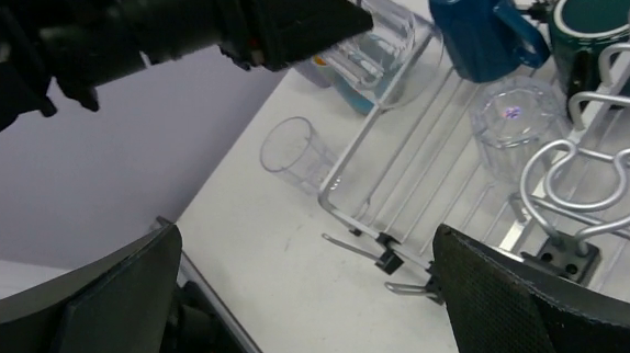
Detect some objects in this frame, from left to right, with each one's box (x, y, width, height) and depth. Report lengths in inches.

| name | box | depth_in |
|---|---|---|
| clear glass cup | [260, 116, 77, 79] | 23.4 |
| clear glass cup | [470, 77, 99, 108] | 13.1 |

